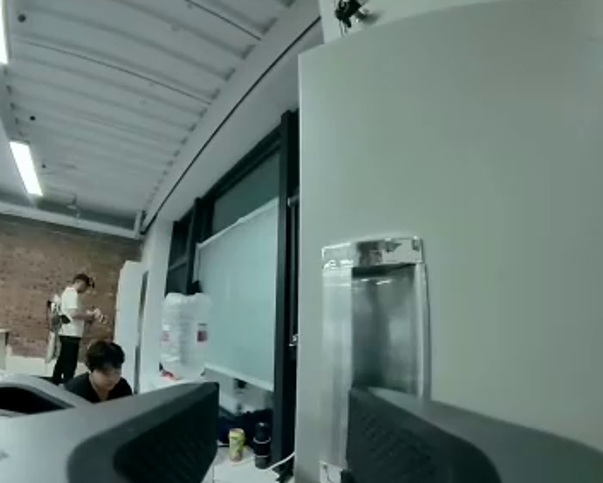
<question>The spot at (151, 108) or the spot at (125, 221): which one is farther away from the camera?</question>
<answer>the spot at (125, 221)</answer>
<question>Find the depth of the spot at (167, 245).</question>
<answer>345 cm</answer>
<question>Please report the distance between the lens and the spot at (81, 178).</question>
<answer>274 cm</answer>
<question>How much distance separates the camera from the spot at (268, 398)?</question>
<answer>154 cm</answer>
<question>I'd like the distance from the camera to the spot at (91, 103).</question>
<answer>170 cm</answer>
<question>Can you measure the spot at (91, 103) to the spot at (167, 245)?</question>
<answer>217 cm</answer>
<question>I want to know how far the spot at (285, 432) is from the camera.</question>
<answer>110 cm</answer>
